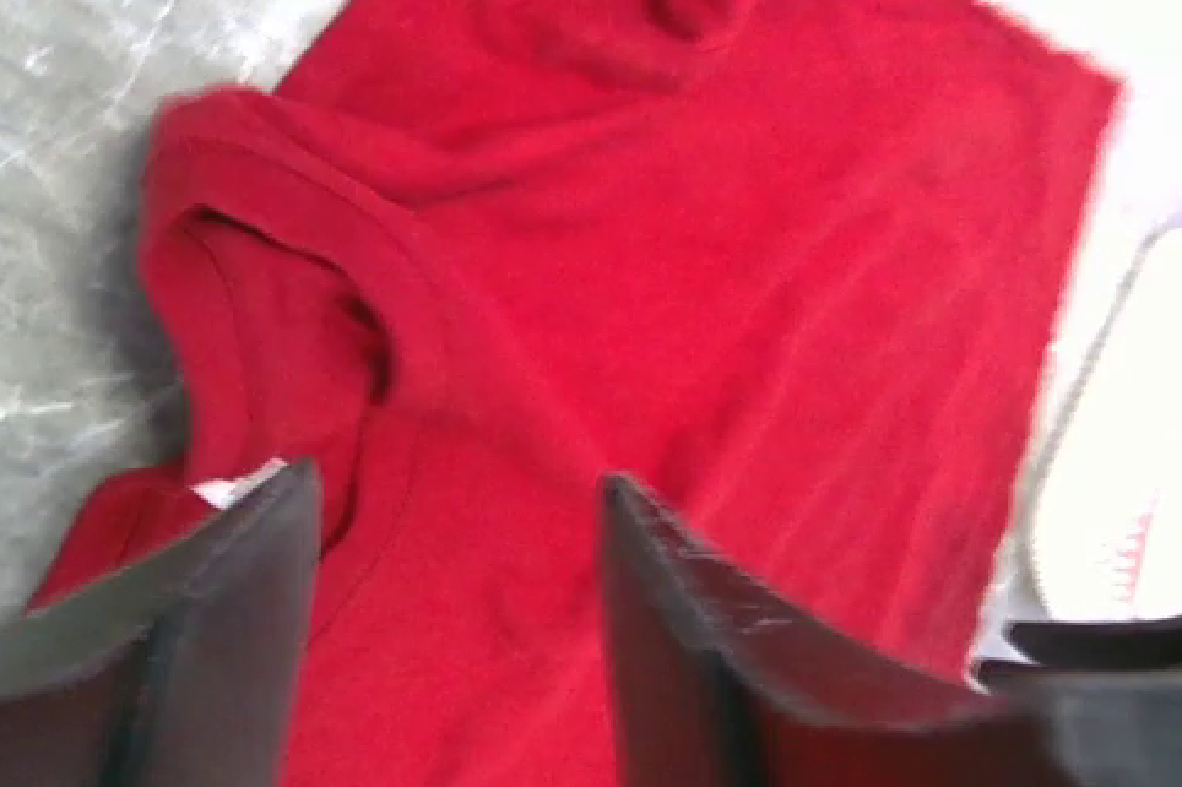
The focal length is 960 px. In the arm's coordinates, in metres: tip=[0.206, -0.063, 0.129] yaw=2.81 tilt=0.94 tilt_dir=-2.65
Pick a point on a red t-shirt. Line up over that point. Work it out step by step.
Red t-shirt: pixel (653, 180)
Going straight down, the gripper lands at: (139, 355)
Offset right in the picture: about 0.181 m
Offset up in the picture: about 0.038 m
Picture right, in the arm's axes = (cos(yaw), sin(yaw)) = (cos(2.81), sin(2.81)) = (-0.946, 0.326)
Picture up, in the arm's axes = (-sin(yaw), cos(yaw)) = (-0.326, -0.946)
Move = offset right * picture right + offset up * picture up = 0.181 * (-0.946, 0.326) + 0.038 * (-0.326, -0.946) = (-0.184, 0.023) m
Target = tip + move = (0.206, -0.063) + (-0.184, 0.023) = (0.022, -0.040) m
Distance to move = sqrt((-0.184)^2 + 0.023^2) = 0.185 m
Lined up already (within 0.02 m)? 0.185 >= 0.02, so no
